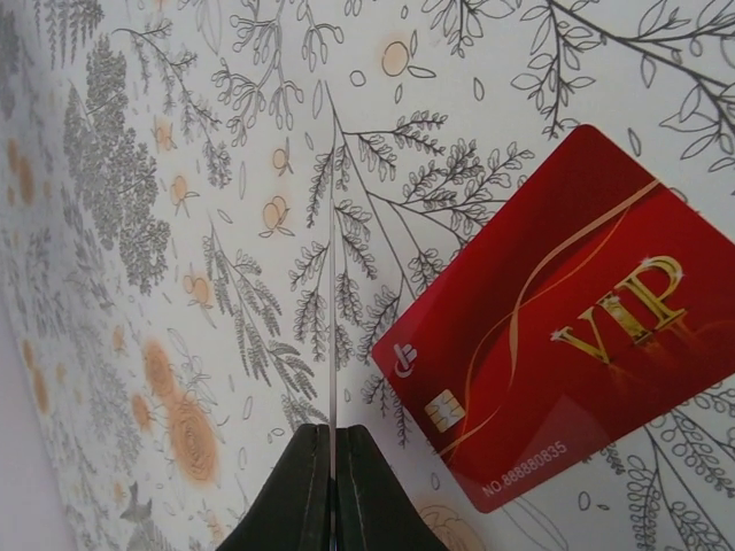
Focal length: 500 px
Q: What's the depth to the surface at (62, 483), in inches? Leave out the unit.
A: 15.5
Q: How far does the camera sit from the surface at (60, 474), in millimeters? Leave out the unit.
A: 395
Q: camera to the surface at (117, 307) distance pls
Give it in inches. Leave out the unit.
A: 11.0
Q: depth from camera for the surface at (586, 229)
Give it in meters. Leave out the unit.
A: 0.110
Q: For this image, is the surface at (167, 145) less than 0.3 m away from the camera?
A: Yes.
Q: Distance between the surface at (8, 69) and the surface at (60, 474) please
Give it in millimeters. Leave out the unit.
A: 336
